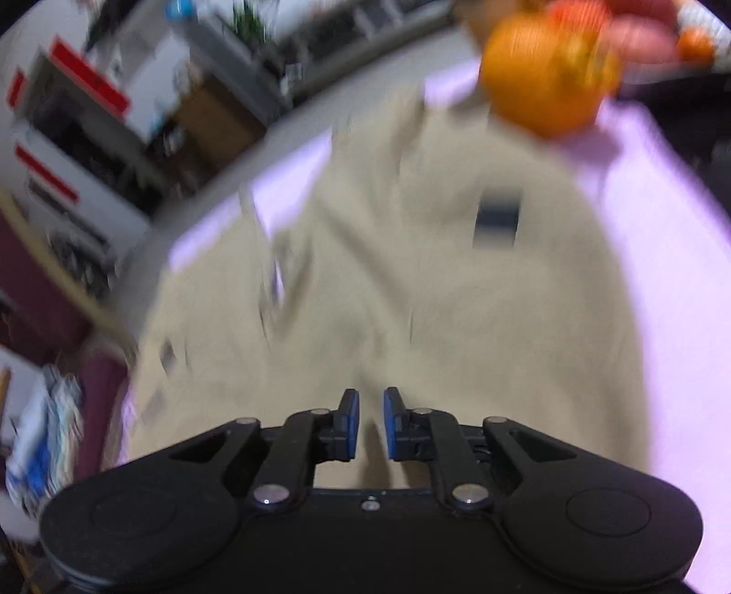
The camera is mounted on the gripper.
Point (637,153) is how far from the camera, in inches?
6.5

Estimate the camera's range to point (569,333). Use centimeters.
14.8

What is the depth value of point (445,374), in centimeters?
17.7

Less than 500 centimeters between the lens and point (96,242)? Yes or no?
Yes

